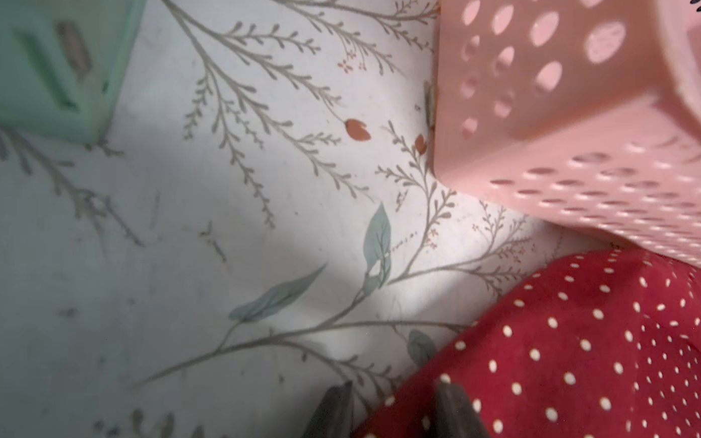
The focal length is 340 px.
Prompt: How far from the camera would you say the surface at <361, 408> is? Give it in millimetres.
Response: Roughly 104 mm.

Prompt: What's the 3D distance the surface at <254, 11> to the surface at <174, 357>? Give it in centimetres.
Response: Looks like 9.4 cm.

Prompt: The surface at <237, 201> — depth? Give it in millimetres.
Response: Approximately 97 mm.

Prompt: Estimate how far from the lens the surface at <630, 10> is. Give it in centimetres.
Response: 6.0 cm from the camera.

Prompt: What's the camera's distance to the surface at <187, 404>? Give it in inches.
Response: The surface at <187, 404> sits about 3.4 in away.

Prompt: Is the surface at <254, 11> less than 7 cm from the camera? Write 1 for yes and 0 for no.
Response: 0

